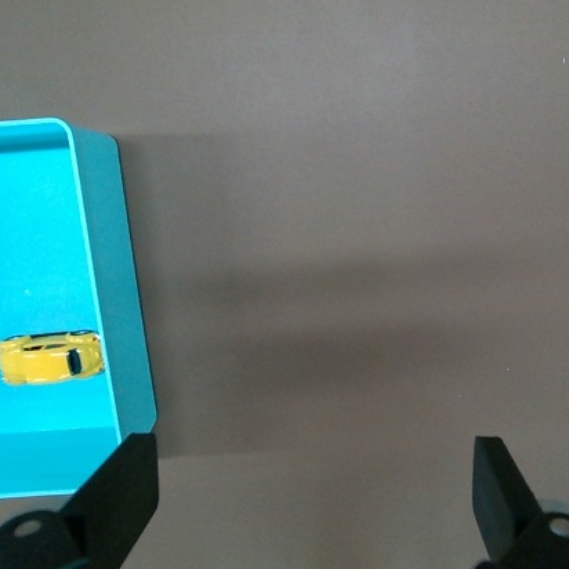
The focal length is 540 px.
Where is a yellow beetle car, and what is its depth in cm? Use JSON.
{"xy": [58, 355], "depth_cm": 50.9}
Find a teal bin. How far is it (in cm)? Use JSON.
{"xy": [18, 234], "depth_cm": 52.6}
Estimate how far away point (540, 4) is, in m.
0.49
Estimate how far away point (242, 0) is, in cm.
48.5
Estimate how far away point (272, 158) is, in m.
0.51
